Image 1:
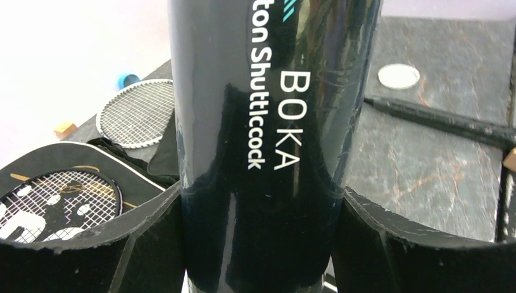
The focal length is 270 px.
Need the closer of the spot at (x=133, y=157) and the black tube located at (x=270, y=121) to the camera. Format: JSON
{"value": "black tube located at (x=270, y=121)"}
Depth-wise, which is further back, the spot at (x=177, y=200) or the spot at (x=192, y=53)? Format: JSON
{"value": "spot at (x=177, y=200)"}
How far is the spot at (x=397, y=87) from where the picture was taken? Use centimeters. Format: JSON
{"value_cm": 45.8}
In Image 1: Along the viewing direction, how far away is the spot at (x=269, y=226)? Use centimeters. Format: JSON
{"value_cm": 8.5}
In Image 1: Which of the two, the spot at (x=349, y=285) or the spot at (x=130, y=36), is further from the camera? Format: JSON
{"value": "spot at (x=130, y=36)"}
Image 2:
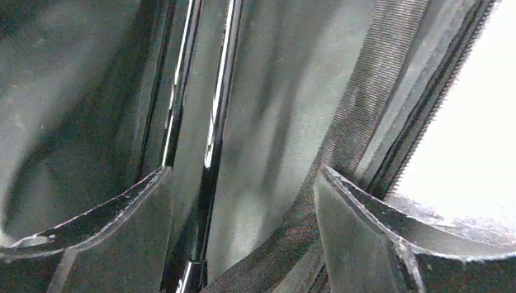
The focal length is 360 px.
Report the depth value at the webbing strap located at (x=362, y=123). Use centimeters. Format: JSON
{"value_cm": 14.1}
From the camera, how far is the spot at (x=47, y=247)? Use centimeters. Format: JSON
{"value_cm": 6.7}
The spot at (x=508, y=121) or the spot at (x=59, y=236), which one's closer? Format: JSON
{"value": "spot at (x=59, y=236)"}
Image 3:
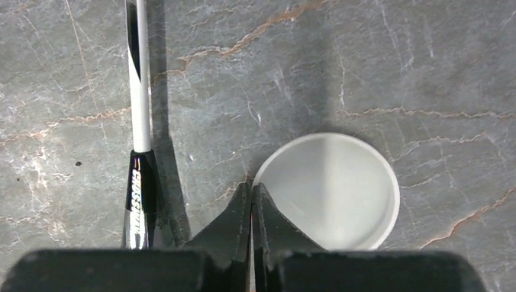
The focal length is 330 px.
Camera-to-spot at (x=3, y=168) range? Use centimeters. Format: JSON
{"value_cm": 15.8}
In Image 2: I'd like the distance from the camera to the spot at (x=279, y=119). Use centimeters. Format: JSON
{"value_cm": 16.5}
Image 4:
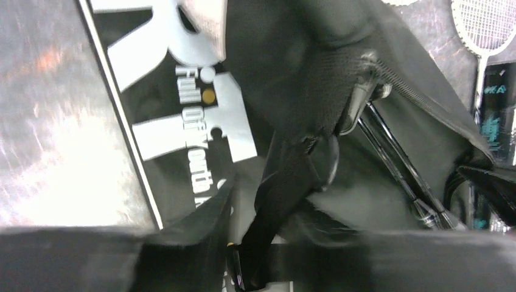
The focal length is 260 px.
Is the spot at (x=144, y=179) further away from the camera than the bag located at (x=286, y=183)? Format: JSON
{"value": true}
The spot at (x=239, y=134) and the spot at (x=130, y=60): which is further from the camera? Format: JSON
{"value": "spot at (x=239, y=134)"}
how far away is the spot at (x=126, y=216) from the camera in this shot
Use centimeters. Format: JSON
{"value_cm": 23.3}
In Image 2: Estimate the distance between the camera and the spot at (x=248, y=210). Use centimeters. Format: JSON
{"value_cm": 17.0}
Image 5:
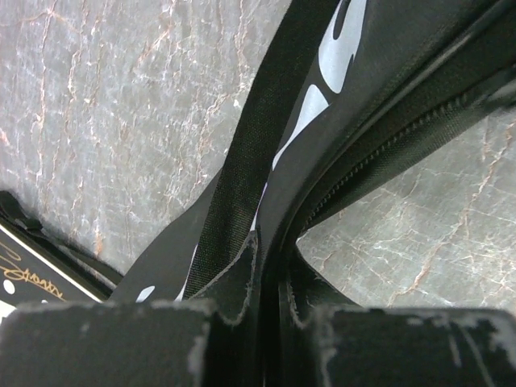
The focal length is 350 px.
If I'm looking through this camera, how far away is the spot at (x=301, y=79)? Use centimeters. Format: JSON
{"value_cm": 16.5}
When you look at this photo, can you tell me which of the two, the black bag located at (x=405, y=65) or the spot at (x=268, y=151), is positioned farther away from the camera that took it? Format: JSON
{"value": "spot at (x=268, y=151)"}
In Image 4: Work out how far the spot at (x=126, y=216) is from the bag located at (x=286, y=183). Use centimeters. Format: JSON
{"value_cm": 18.9}
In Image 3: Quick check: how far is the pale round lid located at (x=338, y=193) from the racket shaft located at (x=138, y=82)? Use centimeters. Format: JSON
{"value_cm": 9.9}
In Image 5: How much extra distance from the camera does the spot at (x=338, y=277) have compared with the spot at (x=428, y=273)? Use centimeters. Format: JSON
{"value_cm": 3.2}
